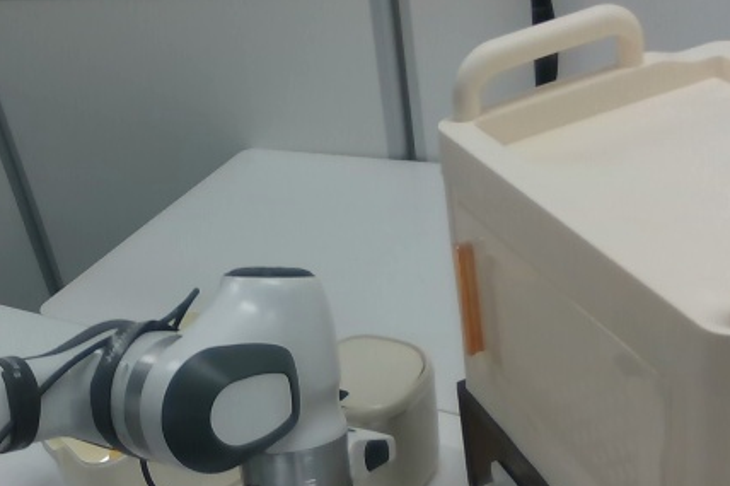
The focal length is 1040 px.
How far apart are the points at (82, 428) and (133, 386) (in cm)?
7.9
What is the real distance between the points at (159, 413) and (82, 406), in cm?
9.3
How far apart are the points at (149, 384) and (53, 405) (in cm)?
9.0
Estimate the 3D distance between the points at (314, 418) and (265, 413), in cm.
6.7
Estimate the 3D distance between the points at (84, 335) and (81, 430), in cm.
7.4
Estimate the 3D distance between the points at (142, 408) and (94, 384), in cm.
6.1
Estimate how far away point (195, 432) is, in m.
0.685
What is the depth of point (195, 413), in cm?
68.3
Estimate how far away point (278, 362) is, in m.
0.719
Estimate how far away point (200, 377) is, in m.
0.685
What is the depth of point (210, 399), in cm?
68.3
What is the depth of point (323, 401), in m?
0.763
